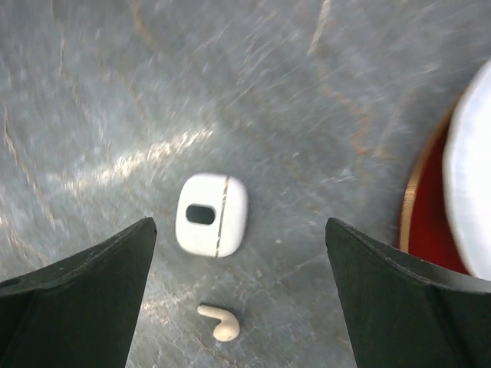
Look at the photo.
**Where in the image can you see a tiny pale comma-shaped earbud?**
(228,329)

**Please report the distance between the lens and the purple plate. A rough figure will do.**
I can't spot any purple plate.

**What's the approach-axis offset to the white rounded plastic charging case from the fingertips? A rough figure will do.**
2 centimeters

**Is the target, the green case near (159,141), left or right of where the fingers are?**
I can't spot any green case.

